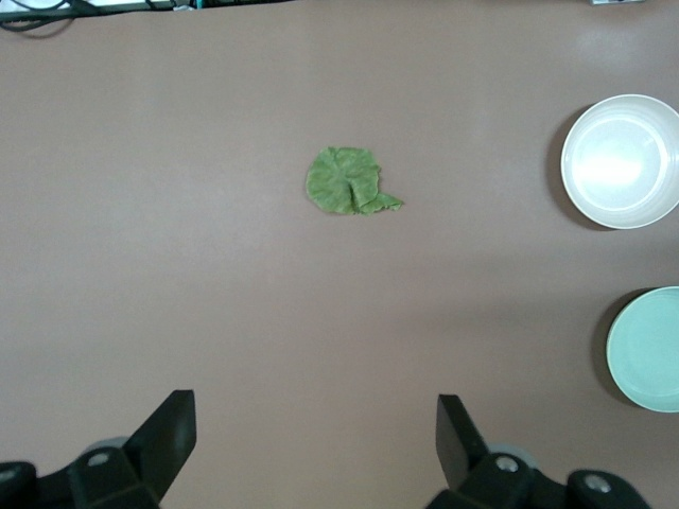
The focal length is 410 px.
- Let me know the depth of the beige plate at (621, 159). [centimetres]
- Approx. 62.6 cm.
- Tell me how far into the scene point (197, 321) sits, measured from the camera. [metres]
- Approx. 0.657 m.
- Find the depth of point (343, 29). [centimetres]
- Approx. 62.5 cm.
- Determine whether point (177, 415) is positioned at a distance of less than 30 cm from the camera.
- Yes.
